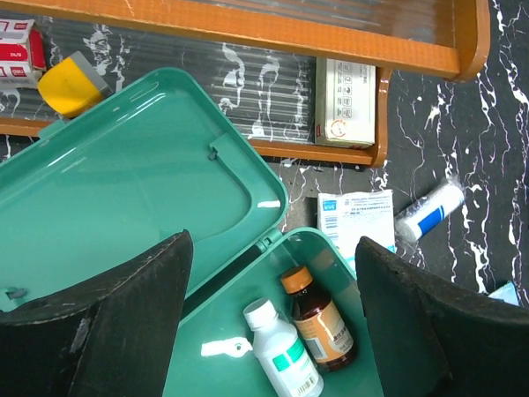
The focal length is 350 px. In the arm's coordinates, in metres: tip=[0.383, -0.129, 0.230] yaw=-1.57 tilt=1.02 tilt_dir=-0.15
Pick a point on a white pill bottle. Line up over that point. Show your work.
White pill bottle: at (280, 353)
Going straight down, the gripper lands at: (238, 243)
Offset right in the image: about 0.050 m
Offset up in the image: about -0.098 m
Image right, in the arm's axes = (cos(yaw), sin(yaw)) = (cos(-1.57), sin(-1.57)) = (0.001, -1.000)
Image up, in the arm's axes = (-sin(yaw), cos(yaw)) = (1.000, 0.001)
Move = offset right * image right + offset up * image up = 0.050 * (0.001, -1.000) + (-0.098) * (1.000, 0.001) = (-0.098, -0.050) m
Target = tip + move = (0.383, -0.129) + (-0.098, -0.050) = (0.285, -0.179) m
Distance to move = sqrt((-0.098)^2 + (-0.050)^2) = 0.110 m
Lined up to begin with (within 0.02 m)? 0.110 >= 0.02, so no
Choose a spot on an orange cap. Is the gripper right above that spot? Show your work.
Orange cap: at (296, 278)
Going straight down, the gripper lands at: (238, 243)
Offset right in the image: about 0.068 m
Offset up in the image: about -0.032 m
Image right, in the arm's axes = (cos(yaw), sin(yaw)) = (cos(-1.57), sin(-1.57)) = (0.001, -1.000)
Image up, in the arm's axes = (-sin(yaw), cos(yaw)) = (1.000, 0.001)
Move = offset right * image right + offset up * image up = 0.068 * (0.001, -1.000) + (-0.032) * (1.000, 0.001) = (-0.032, -0.068) m
Target = tip + move = (0.383, -0.129) + (-0.032, -0.068) = (0.351, -0.197) m
Distance to move = sqrt((-0.032)^2 + (-0.068)^2) = 0.075 m
Lined up (within 0.02 m)? 0.075 >= 0.02, so no
